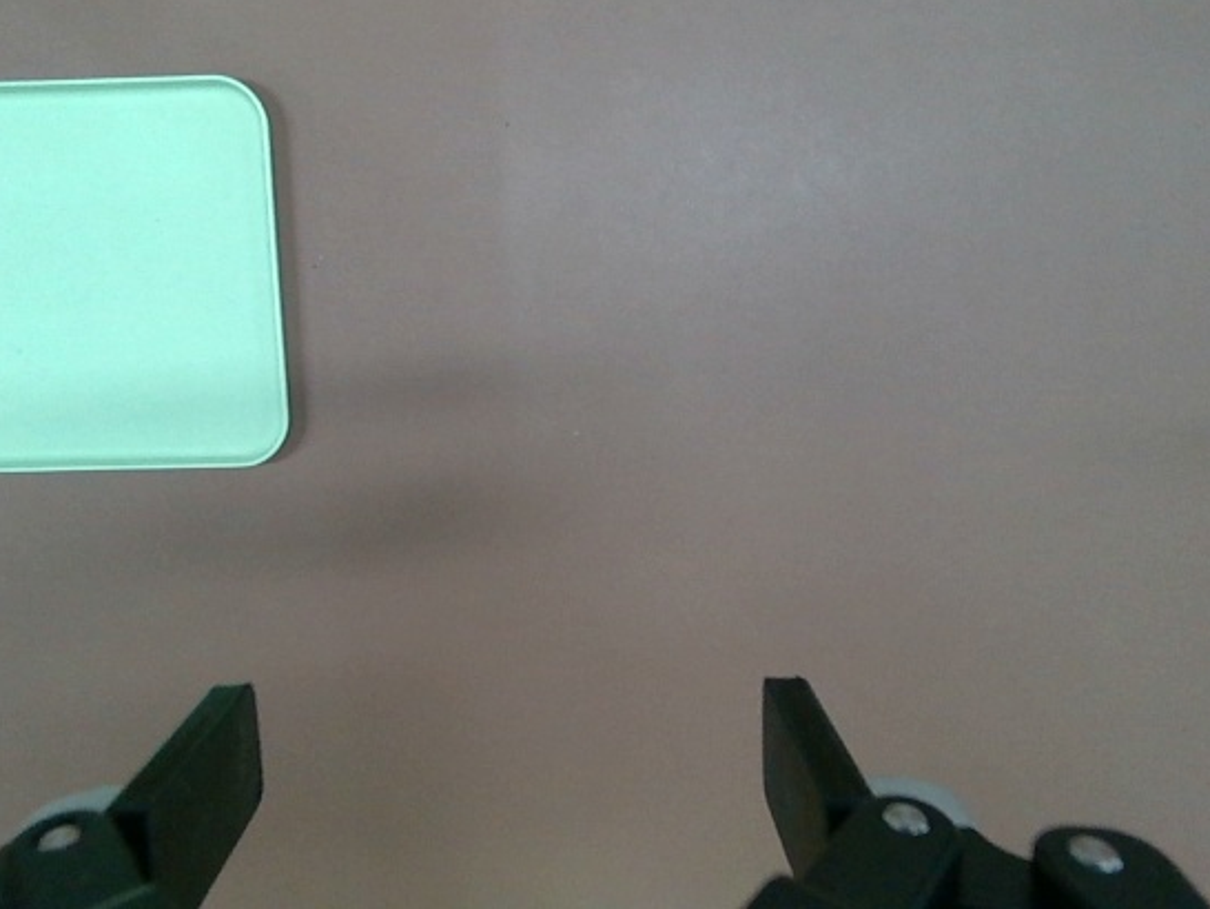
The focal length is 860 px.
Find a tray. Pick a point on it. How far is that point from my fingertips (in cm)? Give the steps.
Where the fingertips would meet: at (511, 692), depth ~ 16.4 cm
Tray: at (67, 309), depth ~ 59.3 cm
Ahead = object depth - fingertip depth = 59.3 - 16.4 = 42.9 cm
Right of the fingertips ~ -33.8 cm
Down from the fingertips ~ -10.9 cm
Distance = sqrt(ahead**2 + right**2 + down**2) = sqrt(42.9**2 + (-33.8)**2 + (-10.9)**2) = 55.7 cm
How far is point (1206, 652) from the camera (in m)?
0.624
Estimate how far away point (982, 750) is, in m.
0.637
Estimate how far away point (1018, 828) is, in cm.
64.6
